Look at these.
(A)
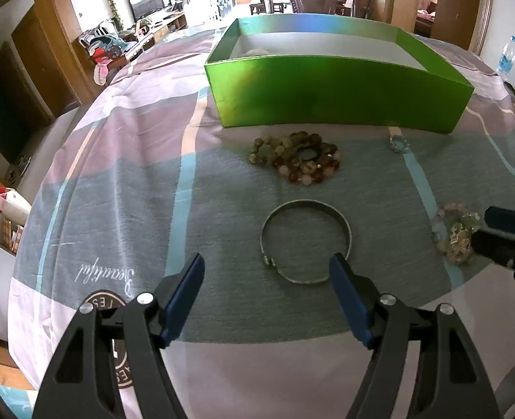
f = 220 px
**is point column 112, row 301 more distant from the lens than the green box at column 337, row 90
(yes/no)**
No.

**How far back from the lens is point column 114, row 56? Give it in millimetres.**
1763 mm.

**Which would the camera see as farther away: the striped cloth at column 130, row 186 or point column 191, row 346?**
The striped cloth at column 130, row 186.

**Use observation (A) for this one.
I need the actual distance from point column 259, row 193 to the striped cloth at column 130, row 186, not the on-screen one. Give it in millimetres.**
123 mm.

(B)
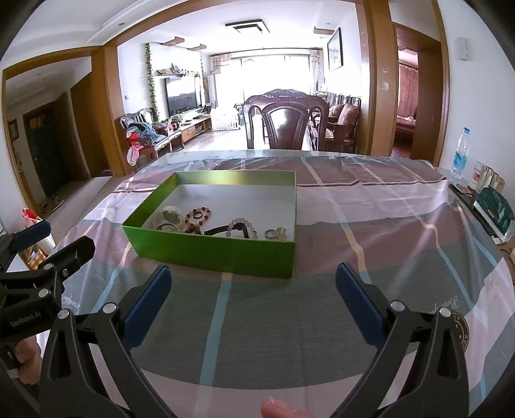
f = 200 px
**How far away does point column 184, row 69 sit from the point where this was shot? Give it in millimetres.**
3876 mm.

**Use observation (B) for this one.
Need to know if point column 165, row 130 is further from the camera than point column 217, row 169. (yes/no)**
Yes.

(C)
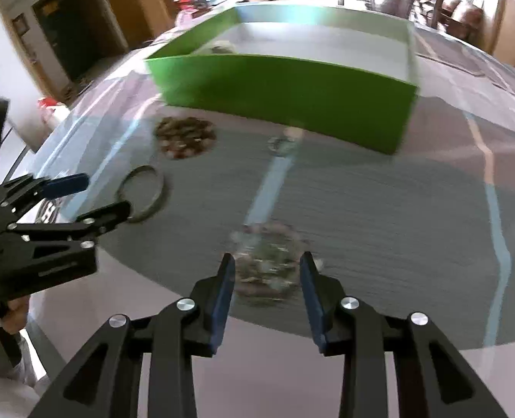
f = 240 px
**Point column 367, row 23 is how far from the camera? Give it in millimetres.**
223 mm.

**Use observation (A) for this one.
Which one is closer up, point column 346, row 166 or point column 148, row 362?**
Point column 148, row 362.

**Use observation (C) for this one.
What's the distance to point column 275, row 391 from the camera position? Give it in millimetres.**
113 mm.

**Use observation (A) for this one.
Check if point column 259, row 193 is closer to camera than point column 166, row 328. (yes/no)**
No.

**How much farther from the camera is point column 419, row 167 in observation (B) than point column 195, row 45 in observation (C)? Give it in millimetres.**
300 mm.

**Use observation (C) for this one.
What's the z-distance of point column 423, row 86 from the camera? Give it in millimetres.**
223 mm.

